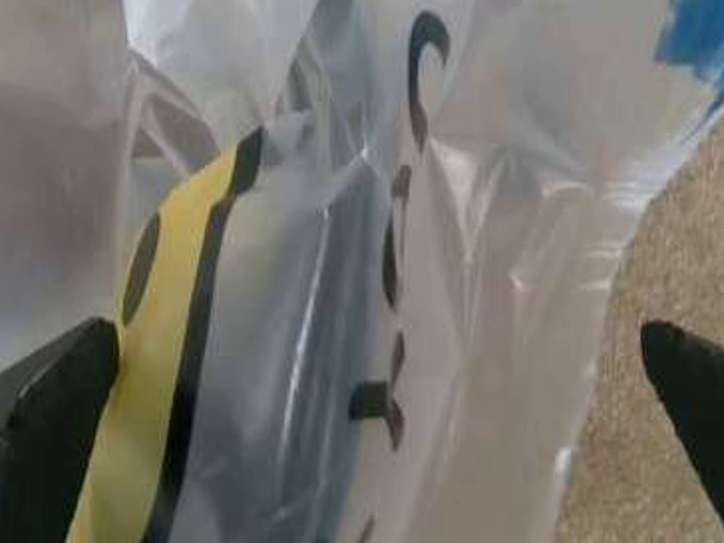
[request] I'd like the distance from the camera to the surface at (673,518). (in inches) Reply in plain English.
[reply] From where the picture was taken, the surface at (673,518) is about 13.5 inches away.
[request] What distance separates the surface at (617,335) from the surface at (689,229)? (in inches) Reply in plain English.
[reply] The segment joining the surface at (617,335) and the surface at (689,229) has a length of 2.4 inches.
[request] Can you tell how far the surface at (689,229) is from the camera? (in inches) Reply in plain English.
[reply] The surface at (689,229) has a depth from the camera of 14.7 inches.
[request] depth of the surface at (617,335)
(in inches) Reply in plain English.
[reply] The estimated depth of the surface at (617,335) from the camera is 14.4 inches.
[request] Report the depth value at the surface at (673,516). (in inches) Reply in plain English.
[reply] From where the picture was taken, the surface at (673,516) is about 13.5 inches away.
[request] Depth reading at the surface at (619,273)? (in inches) Reply in plain English.
[reply] In this image, the depth of the surface at (619,273) is roughly 14.7 inches.
[request] Need depth of the surface at (575,418) from the camera. (in inches) Reply in plain English.
[reply] The depth of the surface at (575,418) is 14.0 inches.
[request] How far apart are the surface at (673,516) and the surface at (575,418) in real space, point to point? (in inches) Reply in plain English.
[reply] The distance from the surface at (673,516) to the surface at (575,418) is 2.4 inches.
